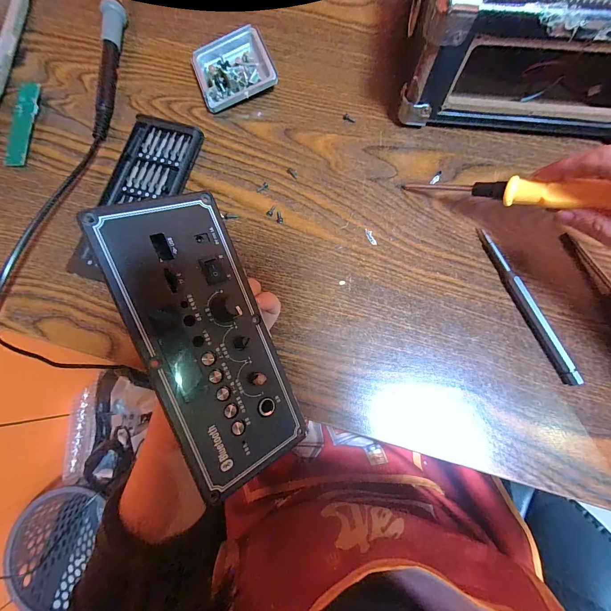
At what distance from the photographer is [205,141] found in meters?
0.28

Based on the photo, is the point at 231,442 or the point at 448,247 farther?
the point at 448,247

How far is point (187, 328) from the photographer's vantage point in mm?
154

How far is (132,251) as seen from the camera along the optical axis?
144mm

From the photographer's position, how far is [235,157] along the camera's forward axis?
0.28 meters

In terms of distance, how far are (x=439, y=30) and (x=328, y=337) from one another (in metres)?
0.23

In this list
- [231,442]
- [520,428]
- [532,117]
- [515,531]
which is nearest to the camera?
[231,442]

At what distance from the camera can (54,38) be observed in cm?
31.1

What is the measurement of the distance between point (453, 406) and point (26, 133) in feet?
1.45

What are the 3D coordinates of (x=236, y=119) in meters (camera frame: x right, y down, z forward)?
(-0.066, -0.178, 0.291)

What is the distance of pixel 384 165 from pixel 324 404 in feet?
0.71

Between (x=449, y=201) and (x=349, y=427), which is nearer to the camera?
(x=349, y=427)

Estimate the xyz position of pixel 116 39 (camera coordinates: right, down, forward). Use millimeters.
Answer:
(-183, -258, 295)

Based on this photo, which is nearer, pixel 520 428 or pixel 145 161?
pixel 520 428

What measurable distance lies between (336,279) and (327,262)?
0.02 meters

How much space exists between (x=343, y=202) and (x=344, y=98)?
0.361 ft

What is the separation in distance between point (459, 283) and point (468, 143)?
137 millimetres

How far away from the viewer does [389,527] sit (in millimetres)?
250

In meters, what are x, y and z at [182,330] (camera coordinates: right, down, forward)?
(-0.061, 0.012, 0.152)

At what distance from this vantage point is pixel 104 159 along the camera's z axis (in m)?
0.29

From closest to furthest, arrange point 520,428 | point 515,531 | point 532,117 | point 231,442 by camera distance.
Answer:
point 231,442 < point 520,428 < point 532,117 < point 515,531

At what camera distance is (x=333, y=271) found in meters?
0.26

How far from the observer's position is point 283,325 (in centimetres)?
25.0
